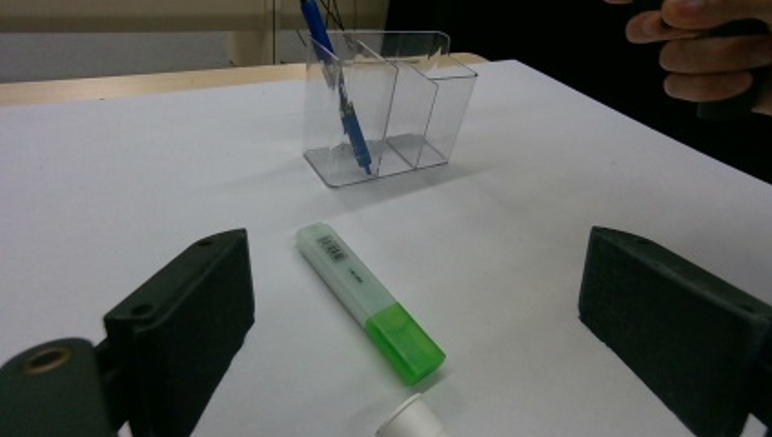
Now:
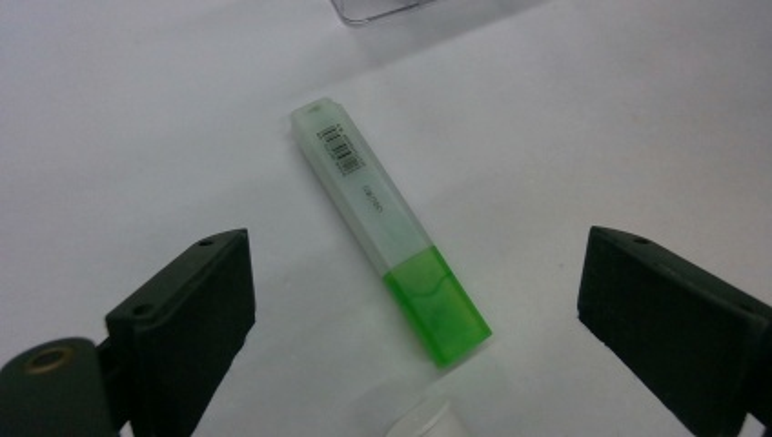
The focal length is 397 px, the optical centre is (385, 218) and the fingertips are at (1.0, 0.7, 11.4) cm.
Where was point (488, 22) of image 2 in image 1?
[420, 189]
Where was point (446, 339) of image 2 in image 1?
[414, 359]
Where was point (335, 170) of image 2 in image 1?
[329, 259]
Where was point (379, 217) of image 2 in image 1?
[360, 285]
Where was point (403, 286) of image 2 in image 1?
[379, 326]
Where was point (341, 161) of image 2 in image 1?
[333, 254]
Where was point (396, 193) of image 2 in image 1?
[370, 273]
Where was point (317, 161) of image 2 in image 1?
[316, 255]
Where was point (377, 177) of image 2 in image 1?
[358, 264]
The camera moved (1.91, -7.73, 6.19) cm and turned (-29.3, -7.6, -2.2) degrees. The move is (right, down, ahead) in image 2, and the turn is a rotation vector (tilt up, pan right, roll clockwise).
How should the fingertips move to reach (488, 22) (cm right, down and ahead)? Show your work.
In image 1: (420, 189)
Lens distortion: small
With the camera's turn undone = (420, 189) rotated by (29.3, 7.6, 2.2) degrees = (494, -46)
Shift in y = -46 - 22 = -68 px
Pixels from centre = -46 - 218 = -264 px
Depth = (focal length * move down - pixels from centre * move ahead) / shift = (397 * (-7.73) - (-264) * 6.19) / (-68) = (-3068.81 - (-1634.16)) / (-68) = -1434.65 / (-68) = 21.1 cm
Right of the camera = (x - centre x) * depth / focal length = (488 - 385) * 21.1 / 397 = 5.5 cm
Down from the camera = (y - centre y) * depth / focal length = (22 - 218) * 21.1 / 397 = -10.4 cm
Offset = (right, down, depth) - fingertips = (5.5, -10.4, 21.1) - (1.0, 0.7, 11.4) = (4.5, -11.1, 9.7) cm
Between the fingers? no
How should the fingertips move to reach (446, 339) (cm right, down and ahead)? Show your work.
In image 1: (414, 359)
Lens distortion: small
With the camera's turn undone = (414, 359) rotated by (29.3, 7.6, 2.2) degrees = (465, 152)
Shift in y = 152 - 339 = -187 px
Pixels from centre = 152 - 218 = -66 px
Depth = (focal length * move down - pixels from centre * move ahead) / shift = (397 * (-7.73) - (-66) * 6.19) / (-187) = (-3068.81 - (-408.54)) / (-187) = -2660.27 / (-187) = 14.2 cm
Right of the camera = (x - centre x) * depth / focal length = (446 - 385) * 14.2 / 397 = 2.2 cm
Down from the camera = (y - centre y) * depth / focal length = (339 - 218) * 14.2 / 397 = 4.3 cm
Offset = (right, down, depth) - fingertips = (2.2, 4.3, 14.2) - (1.0, 0.7, 11.4) = (1.2, 3.6, 2.8) cm
Between the fingers? no
